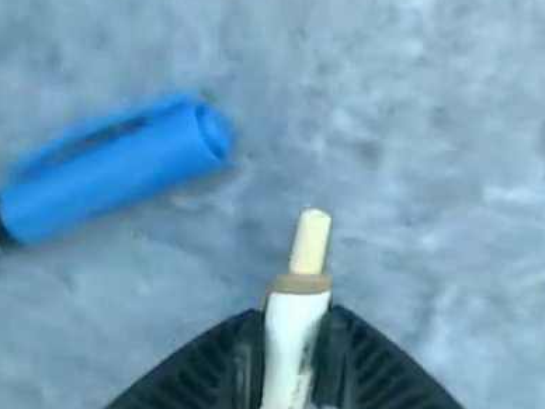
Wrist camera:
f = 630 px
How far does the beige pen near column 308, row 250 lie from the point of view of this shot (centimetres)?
Around 12.1 cm
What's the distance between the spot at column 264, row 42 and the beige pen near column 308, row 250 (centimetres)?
Around 3.9 cm
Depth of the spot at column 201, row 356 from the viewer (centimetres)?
Around 11.3 cm
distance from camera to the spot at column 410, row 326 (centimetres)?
Around 12.4 cm
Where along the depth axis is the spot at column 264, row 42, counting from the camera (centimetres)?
Around 10.9 cm
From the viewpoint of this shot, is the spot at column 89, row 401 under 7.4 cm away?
No
